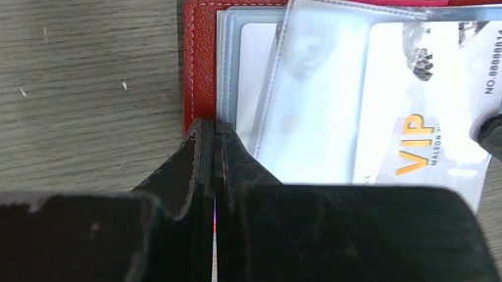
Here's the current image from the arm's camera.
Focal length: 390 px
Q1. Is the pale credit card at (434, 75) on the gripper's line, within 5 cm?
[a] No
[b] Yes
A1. [a] No

